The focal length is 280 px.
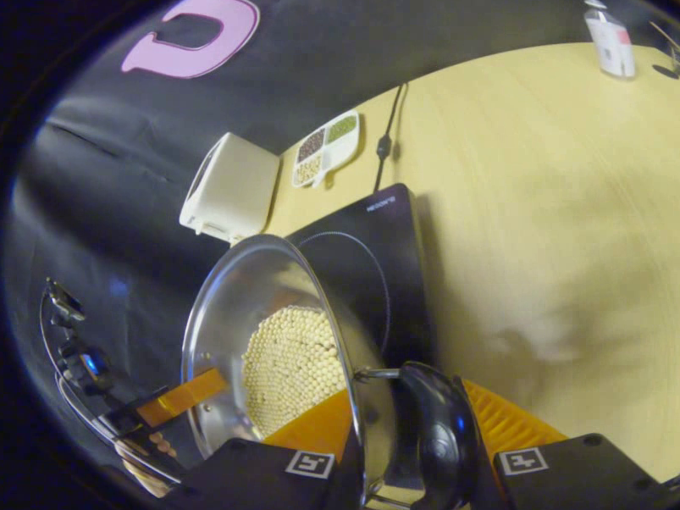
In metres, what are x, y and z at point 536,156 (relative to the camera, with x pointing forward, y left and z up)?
(0.223, -0.206, 0.131)

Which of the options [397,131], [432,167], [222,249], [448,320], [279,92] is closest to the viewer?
[448,320]

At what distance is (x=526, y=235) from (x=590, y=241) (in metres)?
0.066

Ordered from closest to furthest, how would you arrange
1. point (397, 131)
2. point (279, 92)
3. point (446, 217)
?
point (446, 217) → point (397, 131) → point (279, 92)

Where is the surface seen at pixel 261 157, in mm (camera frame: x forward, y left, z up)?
(561, 189, 246)

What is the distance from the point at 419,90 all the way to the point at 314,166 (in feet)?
0.809

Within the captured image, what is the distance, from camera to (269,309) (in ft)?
0.897

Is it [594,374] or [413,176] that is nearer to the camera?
[594,374]

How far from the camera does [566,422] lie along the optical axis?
0.423 ft

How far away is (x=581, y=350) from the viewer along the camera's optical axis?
0.146 metres

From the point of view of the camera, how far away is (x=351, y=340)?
124mm

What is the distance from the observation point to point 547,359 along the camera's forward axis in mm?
165

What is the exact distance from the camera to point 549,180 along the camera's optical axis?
0.681 feet

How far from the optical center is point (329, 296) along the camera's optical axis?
0.137 m

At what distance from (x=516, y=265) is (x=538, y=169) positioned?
12.6 cm

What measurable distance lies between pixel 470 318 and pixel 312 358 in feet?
0.505

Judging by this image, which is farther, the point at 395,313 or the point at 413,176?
the point at 413,176

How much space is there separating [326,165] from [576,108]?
0.397 m

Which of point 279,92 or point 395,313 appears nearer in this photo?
point 395,313

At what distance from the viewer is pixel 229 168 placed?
0.489 m

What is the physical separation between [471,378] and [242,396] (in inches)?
10.10

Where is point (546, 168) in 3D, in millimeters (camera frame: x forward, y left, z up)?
(212, -209, 112)

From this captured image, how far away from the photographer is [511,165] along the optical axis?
24.2 cm
